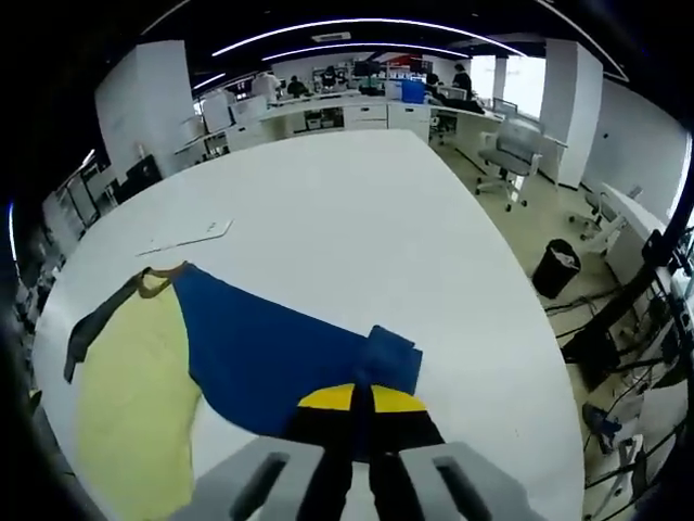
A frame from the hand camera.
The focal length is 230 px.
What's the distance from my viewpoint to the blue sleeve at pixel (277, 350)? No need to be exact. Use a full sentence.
Looking through the camera, the blue sleeve at pixel (277, 350) is about 8 in away.

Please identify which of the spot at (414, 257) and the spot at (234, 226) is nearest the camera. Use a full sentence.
Between the spot at (414, 257) and the spot at (234, 226), the one more in the foreground is the spot at (414, 257).

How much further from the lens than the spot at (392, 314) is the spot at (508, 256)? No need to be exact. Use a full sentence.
The spot at (508, 256) is more remote from the camera than the spot at (392, 314) by 2 in.

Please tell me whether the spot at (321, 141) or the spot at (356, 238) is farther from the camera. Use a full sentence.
Out of the spot at (321, 141) and the spot at (356, 238), the one further from the camera is the spot at (321, 141).

